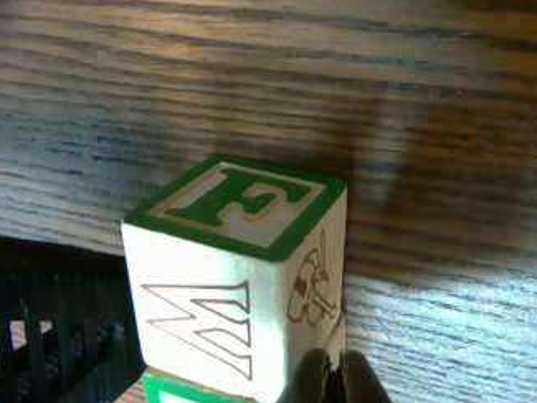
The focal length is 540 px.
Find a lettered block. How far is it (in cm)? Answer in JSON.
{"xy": [233, 237], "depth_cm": 8.3}
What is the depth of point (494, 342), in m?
0.105
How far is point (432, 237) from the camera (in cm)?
10.0
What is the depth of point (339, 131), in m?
0.098
